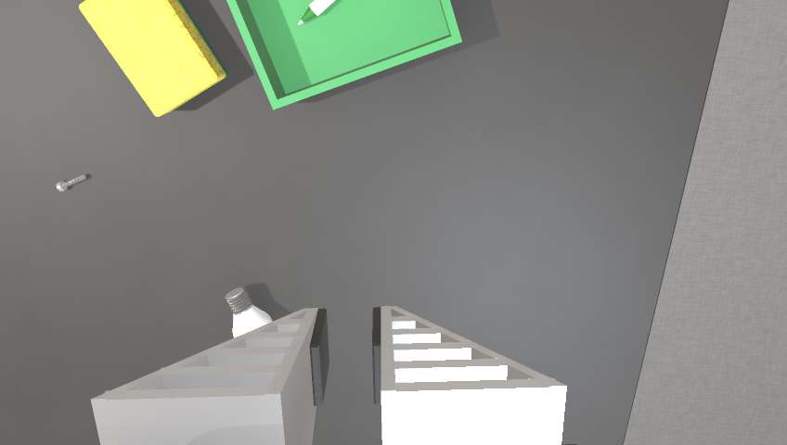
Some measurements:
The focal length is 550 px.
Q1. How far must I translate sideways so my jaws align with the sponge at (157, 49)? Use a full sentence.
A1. The horizontal offset in the image from the tool tip to the sponge at (157, 49) is 5.7 in left.

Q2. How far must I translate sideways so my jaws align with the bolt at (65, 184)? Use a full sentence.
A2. The horizontal offset in the image from the tool tip to the bolt at (65, 184) is 9.7 in left.

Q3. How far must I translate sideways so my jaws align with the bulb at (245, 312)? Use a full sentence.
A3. The horizontal offset in the image from the tool tip to the bulb at (245, 312) is 4.1 in left.

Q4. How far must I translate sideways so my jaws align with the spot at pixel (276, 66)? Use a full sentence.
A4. The horizontal offset in the image from the tool tip to the spot at pixel (276, 66) is 2.7 in left.

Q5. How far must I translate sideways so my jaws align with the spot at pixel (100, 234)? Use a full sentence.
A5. The horizontal offset in the image from the tool tip to the spot at pixel (100, 234) is 9.0 in left.

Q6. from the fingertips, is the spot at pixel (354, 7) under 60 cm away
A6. yes

